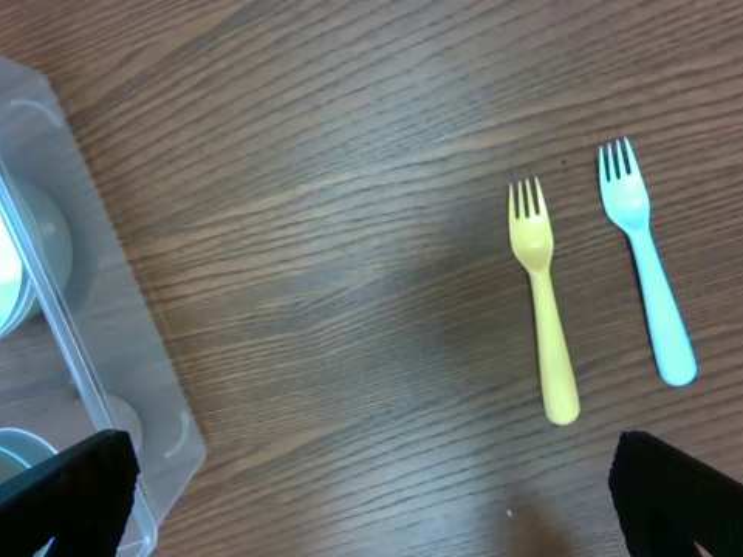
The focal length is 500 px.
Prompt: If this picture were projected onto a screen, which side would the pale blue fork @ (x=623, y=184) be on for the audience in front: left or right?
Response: right

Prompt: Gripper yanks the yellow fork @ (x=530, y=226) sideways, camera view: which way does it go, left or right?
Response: left

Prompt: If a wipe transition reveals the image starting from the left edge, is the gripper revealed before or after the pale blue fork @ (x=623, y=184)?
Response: before

